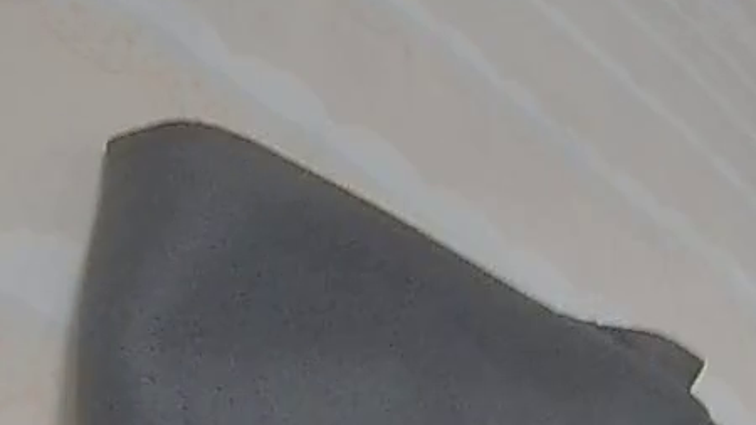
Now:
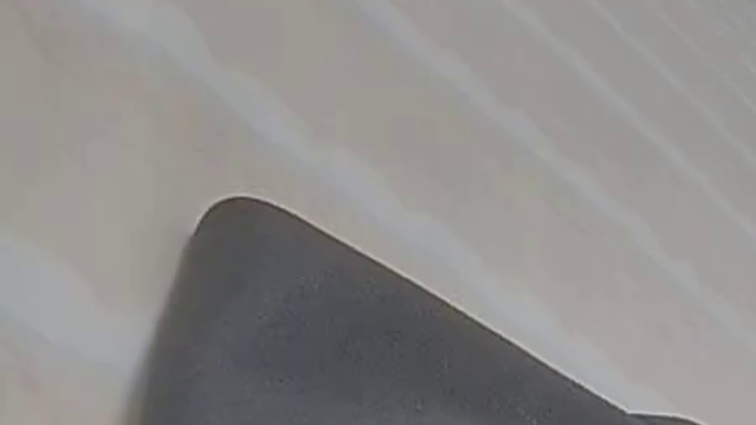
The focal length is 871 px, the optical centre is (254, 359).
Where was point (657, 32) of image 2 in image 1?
out of view
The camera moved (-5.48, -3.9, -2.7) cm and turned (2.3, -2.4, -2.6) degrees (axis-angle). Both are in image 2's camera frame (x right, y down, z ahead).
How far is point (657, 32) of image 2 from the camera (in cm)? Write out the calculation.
In image 1: out of view, so can't triangulate
Estimated depth ≈ 41.8 cm
